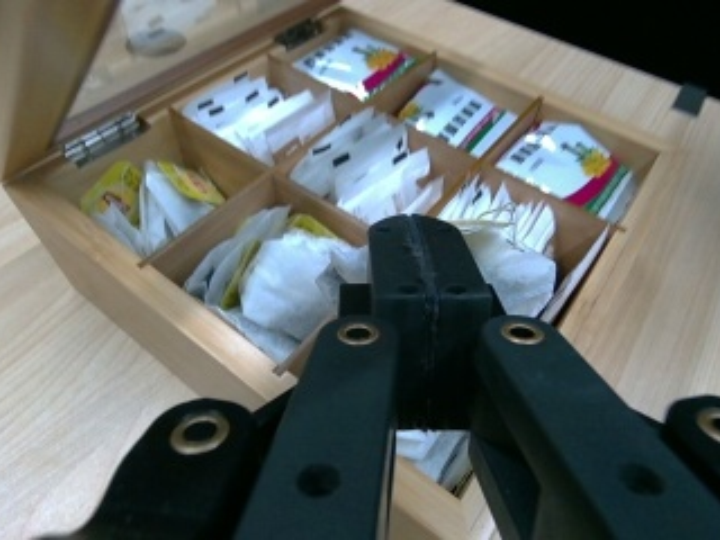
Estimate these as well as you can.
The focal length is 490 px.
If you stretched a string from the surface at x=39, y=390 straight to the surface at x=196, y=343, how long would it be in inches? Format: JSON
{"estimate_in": 4.7}
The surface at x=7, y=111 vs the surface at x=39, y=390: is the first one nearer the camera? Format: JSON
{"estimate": true}
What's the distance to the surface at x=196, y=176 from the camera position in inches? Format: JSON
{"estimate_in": 10.0}
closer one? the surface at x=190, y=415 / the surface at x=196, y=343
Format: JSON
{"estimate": "surface at x=190, y=415"}
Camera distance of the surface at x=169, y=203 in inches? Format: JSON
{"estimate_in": 8.9}
